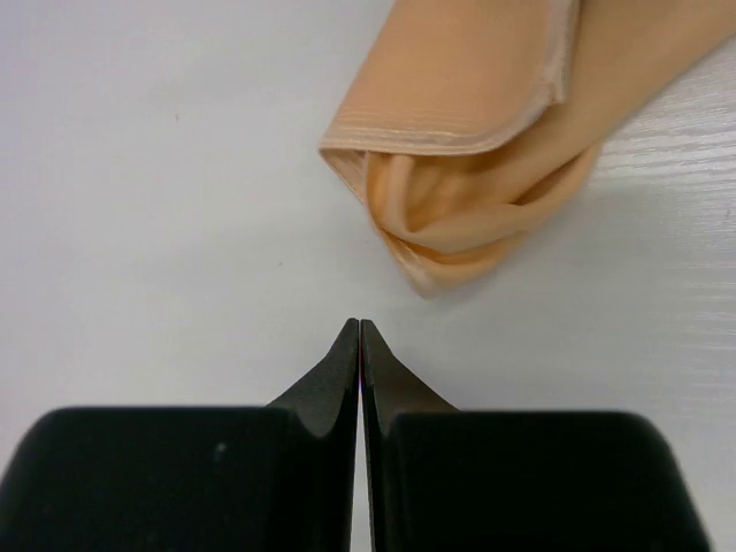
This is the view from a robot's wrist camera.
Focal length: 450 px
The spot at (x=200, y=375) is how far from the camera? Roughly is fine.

approximately 25 centimetres

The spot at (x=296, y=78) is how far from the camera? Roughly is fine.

approximately 20 centimetres

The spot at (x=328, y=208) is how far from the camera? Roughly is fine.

approximately 20 centimetres

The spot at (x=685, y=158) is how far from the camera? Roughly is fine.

approximately 13 centimetres

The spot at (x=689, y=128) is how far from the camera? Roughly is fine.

approximately 13 centimetres

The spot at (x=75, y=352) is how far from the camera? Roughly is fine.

approximately 31 centimetres

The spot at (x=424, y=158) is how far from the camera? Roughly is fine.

approximately 14 centimetres

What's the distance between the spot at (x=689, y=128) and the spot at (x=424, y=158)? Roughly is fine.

approximately 8 centimetres

